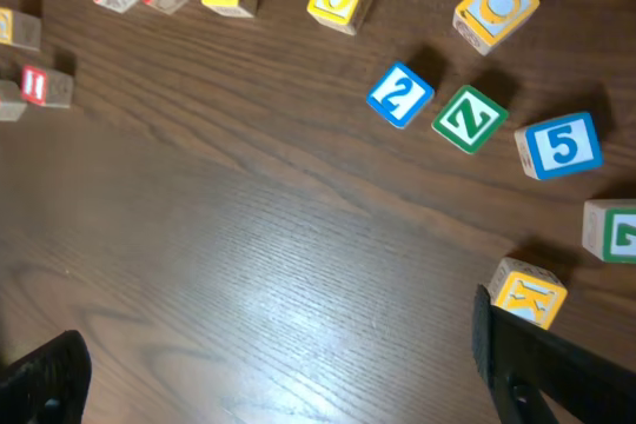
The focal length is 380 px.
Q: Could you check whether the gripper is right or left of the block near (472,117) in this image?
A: left
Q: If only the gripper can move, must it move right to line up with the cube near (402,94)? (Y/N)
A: Y
